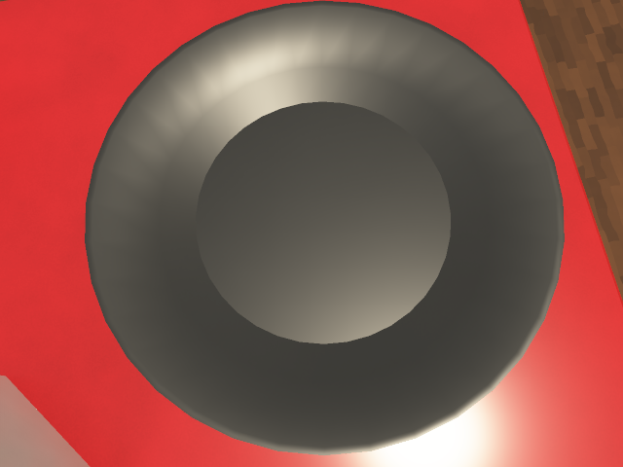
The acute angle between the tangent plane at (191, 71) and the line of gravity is 64°.
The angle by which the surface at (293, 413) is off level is 26°.
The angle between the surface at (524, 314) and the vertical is 64°.
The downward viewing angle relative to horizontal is 73°.
